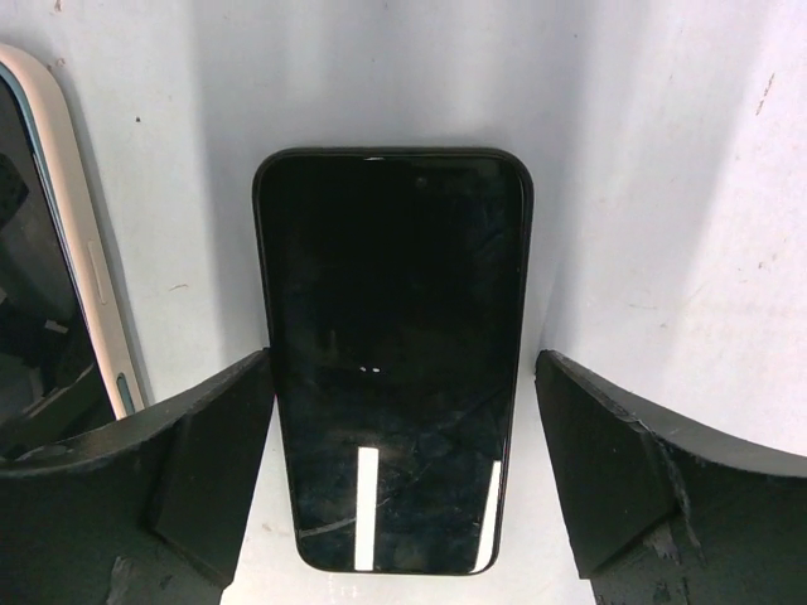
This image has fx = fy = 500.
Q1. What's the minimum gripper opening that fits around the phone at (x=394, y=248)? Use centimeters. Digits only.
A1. 7

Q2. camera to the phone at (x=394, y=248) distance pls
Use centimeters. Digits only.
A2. 13

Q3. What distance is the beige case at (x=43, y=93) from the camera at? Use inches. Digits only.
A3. 5

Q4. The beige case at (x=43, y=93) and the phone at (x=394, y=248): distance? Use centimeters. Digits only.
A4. 9

